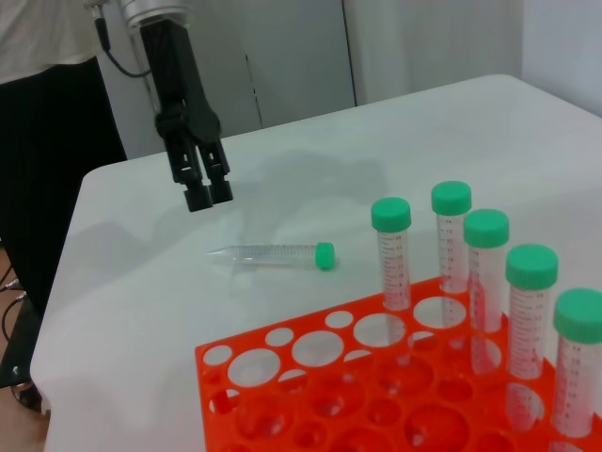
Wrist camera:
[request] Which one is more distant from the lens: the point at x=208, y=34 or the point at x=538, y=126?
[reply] The point at x=208, y=34, it's more distant.
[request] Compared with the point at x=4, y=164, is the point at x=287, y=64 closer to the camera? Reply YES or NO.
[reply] NO
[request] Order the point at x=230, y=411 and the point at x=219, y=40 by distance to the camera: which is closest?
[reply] It's the point at x=230, y=411.
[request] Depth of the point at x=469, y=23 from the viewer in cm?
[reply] I'd estimate 116 cm.
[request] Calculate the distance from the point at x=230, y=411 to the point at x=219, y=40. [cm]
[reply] Around 169 cm.
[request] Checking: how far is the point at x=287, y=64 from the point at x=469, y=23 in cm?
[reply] Best guess: 83 cm.
